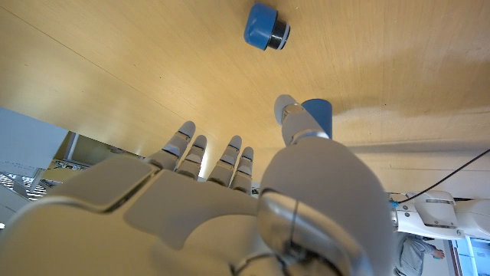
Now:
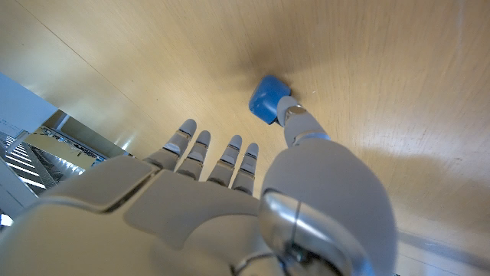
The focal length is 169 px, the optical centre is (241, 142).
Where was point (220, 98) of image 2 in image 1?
[217, 51]
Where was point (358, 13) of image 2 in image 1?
out of view
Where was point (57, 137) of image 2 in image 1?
[71, 166]
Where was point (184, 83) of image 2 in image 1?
[182, 46]
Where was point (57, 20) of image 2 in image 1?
[56, 22]
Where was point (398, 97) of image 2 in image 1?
out of view
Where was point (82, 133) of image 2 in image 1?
[91, 156]
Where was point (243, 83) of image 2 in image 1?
[234, 24]
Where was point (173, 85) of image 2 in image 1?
[172, 54]
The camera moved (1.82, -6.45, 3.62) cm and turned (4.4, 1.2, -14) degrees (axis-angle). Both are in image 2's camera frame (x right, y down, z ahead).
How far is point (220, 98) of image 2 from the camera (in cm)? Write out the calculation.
Match in image 1: (217, 51)
Lens distortion: small, but non-square pixels can throw off triangulation
Depth ≈ 26.4 cm
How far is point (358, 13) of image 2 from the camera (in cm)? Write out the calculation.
Match in image 1: out of view, so can't triangulate
Depth ≈ 11.8 cm
